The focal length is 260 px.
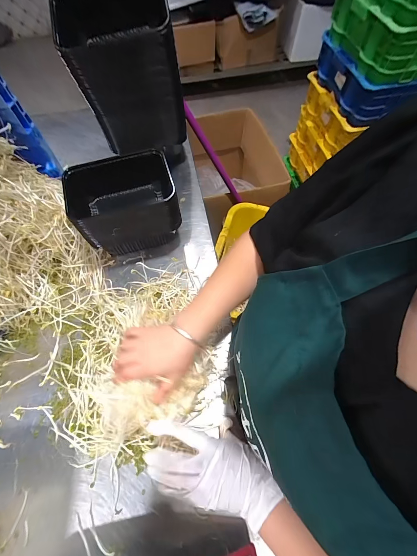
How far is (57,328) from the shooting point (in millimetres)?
466

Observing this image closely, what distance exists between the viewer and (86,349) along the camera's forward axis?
43.8 centimetres

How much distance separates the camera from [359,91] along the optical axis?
0.892 metres

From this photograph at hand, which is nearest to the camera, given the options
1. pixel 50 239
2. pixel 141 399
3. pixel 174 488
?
pixel 174 488

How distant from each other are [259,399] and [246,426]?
0.062m

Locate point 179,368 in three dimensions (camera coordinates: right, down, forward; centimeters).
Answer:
(-4.1, 12.4, 34.7)

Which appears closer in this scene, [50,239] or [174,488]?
[174,488]

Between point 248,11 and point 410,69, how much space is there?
1.631 metres

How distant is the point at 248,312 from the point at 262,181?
1278 millimetres

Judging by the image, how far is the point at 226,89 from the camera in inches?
94.70

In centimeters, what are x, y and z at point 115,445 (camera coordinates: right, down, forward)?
(-14.0, 25.2, 37.1)

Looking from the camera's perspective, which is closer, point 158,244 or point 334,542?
point 334,542

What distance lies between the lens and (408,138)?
0.636 feet

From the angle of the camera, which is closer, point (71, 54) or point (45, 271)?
point (71, 54)

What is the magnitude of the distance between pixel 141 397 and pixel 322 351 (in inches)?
9.99

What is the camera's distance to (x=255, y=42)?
2.090 m

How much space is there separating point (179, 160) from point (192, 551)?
0.773 meters

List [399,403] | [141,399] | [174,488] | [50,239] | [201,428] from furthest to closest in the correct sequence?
[50,239] > [201,428] > [141,399] > [174,488] > [399,403]

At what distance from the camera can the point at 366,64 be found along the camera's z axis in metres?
0.848

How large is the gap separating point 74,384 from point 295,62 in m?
2.840

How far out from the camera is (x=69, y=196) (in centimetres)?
48.0

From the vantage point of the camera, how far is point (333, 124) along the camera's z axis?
1.017 meters

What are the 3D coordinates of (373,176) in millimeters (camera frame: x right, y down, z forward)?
(121, -74, 206)
